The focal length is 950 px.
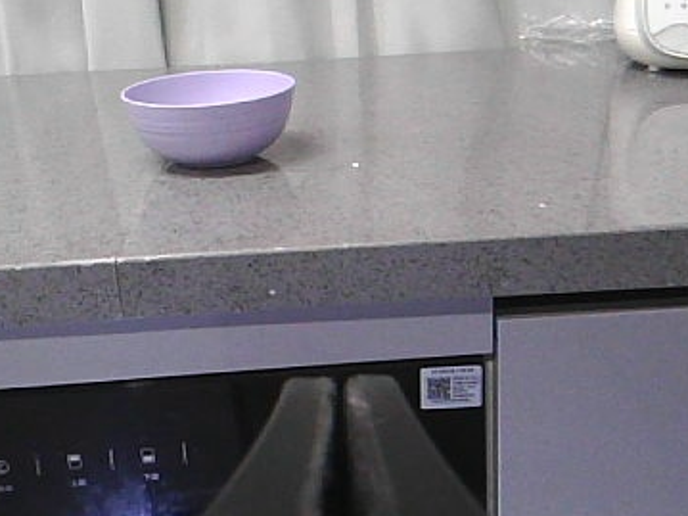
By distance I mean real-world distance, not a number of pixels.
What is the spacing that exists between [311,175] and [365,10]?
0.518 m

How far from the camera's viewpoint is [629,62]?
1.026 metres

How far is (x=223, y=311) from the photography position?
1.875ft

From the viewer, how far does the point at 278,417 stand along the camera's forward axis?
0.342 feet

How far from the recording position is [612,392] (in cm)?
62.0

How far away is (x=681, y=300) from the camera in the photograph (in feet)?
1.963

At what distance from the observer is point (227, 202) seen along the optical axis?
25.54 inches

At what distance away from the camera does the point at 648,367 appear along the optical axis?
2.012 feet

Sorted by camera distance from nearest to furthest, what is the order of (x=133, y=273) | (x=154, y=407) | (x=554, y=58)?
(x=133, y=273)
(x=154, y=407)
(x=554, y=58)

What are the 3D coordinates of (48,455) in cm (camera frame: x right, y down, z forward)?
(-19.1, 12.7, 62.6)

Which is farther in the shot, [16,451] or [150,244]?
[16,451]

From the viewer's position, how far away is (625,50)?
3.211ft

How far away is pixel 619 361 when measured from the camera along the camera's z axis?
2.005 feet

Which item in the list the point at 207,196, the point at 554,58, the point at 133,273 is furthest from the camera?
the point at 554,58

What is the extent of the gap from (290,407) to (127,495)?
568 mm

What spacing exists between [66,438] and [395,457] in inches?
22.24

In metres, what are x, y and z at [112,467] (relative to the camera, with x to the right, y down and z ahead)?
(-0.151, 0.136, 0.631)

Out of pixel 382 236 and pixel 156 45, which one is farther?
pixel 156 45

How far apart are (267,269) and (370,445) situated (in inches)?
18.38

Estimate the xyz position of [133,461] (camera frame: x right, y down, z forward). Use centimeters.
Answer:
(-13.7, 13.2, 63.0)

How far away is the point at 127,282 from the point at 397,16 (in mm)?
696

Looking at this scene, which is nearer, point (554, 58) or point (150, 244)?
point (150, 244)

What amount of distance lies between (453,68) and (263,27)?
25.0 cm
